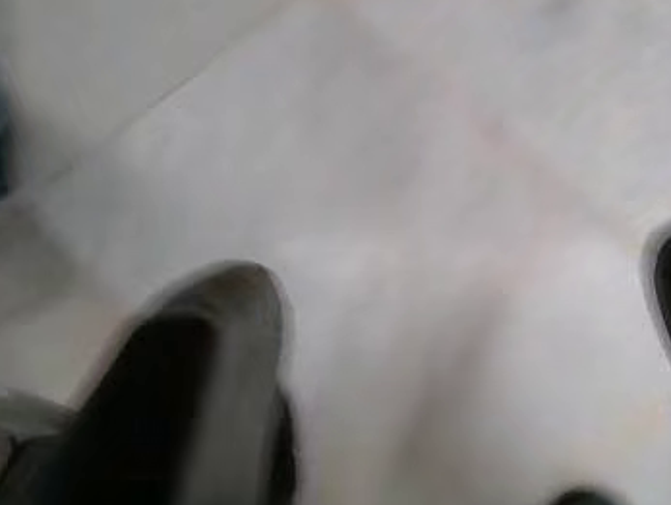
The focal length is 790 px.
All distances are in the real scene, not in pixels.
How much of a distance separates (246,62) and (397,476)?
38.1 centimetres

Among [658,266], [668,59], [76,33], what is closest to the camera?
[658,266]

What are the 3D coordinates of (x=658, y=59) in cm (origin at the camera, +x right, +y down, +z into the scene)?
(25.0, -14.9, 59.2)

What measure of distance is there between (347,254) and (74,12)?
1.332 ft

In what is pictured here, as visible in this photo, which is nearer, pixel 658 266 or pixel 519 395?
pixel 658 266

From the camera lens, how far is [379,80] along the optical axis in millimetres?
658

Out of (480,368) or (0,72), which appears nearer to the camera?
(480,368)

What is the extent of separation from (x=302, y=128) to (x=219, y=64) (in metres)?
0.11

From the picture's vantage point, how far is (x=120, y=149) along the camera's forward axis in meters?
0.76

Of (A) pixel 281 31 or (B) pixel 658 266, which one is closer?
(B) pixel 658 266

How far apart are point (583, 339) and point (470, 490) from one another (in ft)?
0.48

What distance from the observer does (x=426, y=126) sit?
0.64 meters

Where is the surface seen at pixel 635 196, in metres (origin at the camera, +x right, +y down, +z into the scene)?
(0.230, -0.043, 0.588)

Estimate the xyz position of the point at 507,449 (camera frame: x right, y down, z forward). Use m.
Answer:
(0.133, 0.153, 0.598)

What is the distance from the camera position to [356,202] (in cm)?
65.5

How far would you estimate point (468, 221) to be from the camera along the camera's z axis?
625 millimetres

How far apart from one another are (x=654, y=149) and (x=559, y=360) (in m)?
0.18

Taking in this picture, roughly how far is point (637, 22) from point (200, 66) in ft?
1.26

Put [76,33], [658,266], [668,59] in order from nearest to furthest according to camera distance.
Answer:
1. [658,266]
2. [668,59]
3. [76,33]

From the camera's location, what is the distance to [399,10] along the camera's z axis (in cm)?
65.8

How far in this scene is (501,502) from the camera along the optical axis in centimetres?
59.5

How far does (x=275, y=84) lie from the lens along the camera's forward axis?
692 mm

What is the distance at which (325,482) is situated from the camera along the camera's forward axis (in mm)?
644
